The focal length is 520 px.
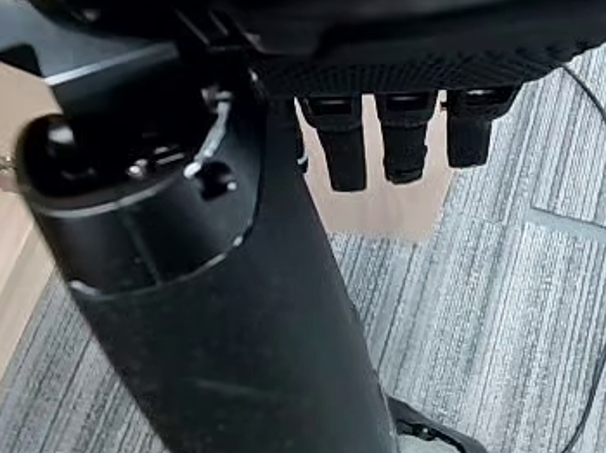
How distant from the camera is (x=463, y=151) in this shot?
13.8 cm

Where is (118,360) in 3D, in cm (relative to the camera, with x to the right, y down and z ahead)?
(-2.3, 1.7, 6.7)

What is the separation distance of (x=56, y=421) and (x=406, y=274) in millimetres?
401

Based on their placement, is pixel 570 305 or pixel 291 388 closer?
pixel 291 388

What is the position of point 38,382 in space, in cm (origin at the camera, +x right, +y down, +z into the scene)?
(-27.7, 16.5, 58.3)

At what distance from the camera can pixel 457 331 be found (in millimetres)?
558

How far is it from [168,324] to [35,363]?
60.4 cm

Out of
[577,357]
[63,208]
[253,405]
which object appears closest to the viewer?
[63,208]

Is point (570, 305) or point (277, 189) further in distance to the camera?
point (570, 305)

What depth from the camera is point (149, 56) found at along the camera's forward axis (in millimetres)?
54

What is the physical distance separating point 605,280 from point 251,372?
593 mm

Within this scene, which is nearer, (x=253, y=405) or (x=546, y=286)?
(x=253, y=405)

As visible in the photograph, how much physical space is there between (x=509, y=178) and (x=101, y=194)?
61.0 centimetres

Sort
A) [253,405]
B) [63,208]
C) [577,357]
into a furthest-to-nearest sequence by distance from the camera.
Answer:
[577,357] → [253,405] → [63,208]

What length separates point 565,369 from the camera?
0.536m

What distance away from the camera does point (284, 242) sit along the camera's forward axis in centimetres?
6.7

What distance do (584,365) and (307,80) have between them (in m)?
0.585

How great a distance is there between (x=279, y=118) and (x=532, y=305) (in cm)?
56.7

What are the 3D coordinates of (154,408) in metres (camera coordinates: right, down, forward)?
(-0.020, 0.025, 0.073)

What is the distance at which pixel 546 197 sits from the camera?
587mm

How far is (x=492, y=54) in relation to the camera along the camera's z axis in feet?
0.198

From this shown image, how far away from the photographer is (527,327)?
552 mm

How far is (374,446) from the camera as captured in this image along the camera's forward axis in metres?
0.094
